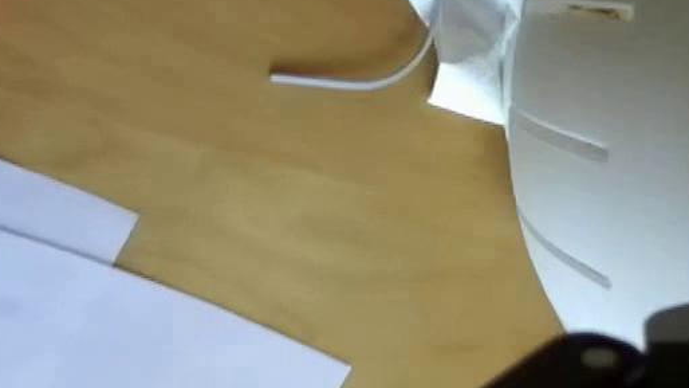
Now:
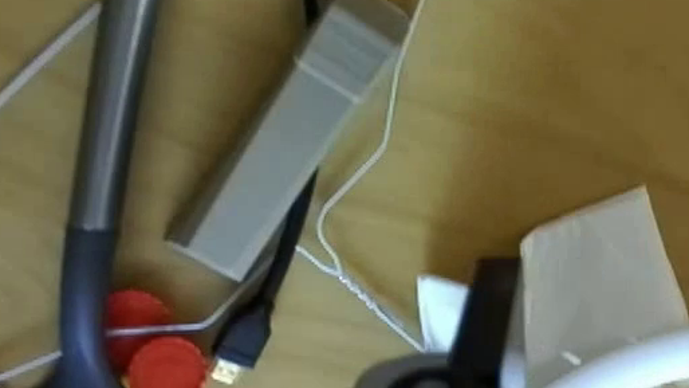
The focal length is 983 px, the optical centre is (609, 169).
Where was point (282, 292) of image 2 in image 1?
out of view
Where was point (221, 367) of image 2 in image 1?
out of view
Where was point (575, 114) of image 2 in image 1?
out of view
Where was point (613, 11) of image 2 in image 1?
out of view
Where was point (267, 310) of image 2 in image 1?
out of view
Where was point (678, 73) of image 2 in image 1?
out of view
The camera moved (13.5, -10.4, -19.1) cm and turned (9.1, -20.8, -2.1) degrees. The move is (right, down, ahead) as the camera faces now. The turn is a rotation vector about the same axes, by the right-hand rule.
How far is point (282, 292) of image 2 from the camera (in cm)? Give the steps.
Same point in image 1: out of view, so can't triangulate
Depth ≈ 44.3 cm
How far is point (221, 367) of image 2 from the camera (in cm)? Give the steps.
Same point in image 1: out of view, so can't triangulate
Depth ≈ 43.3 cm
